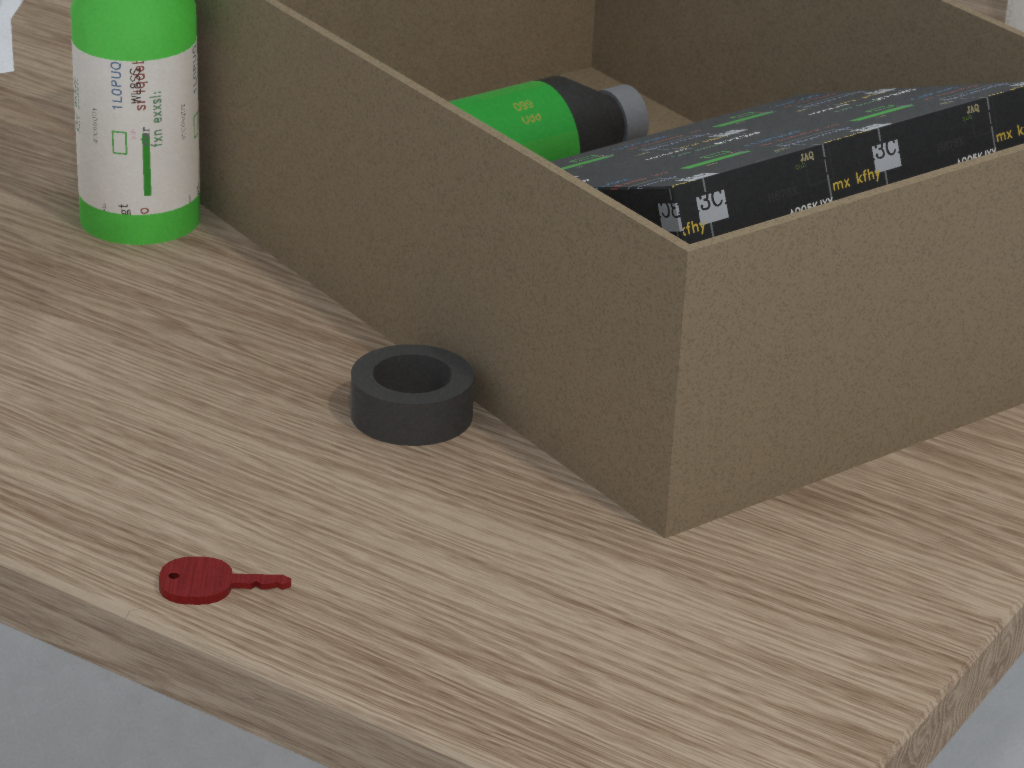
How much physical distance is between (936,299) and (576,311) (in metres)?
0.144

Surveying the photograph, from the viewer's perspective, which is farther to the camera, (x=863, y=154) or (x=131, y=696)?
(x=131, y=696)

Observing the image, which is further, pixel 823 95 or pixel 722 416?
pixel 823 95

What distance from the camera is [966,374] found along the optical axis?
1.053 metres

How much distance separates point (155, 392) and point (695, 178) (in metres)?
0.241

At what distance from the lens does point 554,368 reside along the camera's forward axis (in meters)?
1.014

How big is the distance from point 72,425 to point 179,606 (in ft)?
0.448

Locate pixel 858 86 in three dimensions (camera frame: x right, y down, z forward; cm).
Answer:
(16.0, -13.8, 121.2)

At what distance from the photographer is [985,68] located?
114.2 cm

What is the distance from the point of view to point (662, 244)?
93.6 centimetres

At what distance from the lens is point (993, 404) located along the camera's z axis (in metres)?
1.073

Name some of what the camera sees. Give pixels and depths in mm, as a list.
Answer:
- key [209, 580]: 940 mm

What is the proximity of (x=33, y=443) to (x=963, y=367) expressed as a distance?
0.370 meters

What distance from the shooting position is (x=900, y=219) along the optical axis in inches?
38.88

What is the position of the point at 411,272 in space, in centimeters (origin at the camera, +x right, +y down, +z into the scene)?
(-4.1, -4.6, 108.2)

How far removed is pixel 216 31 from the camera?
3.819 feet

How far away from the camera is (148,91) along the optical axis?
1146 mm
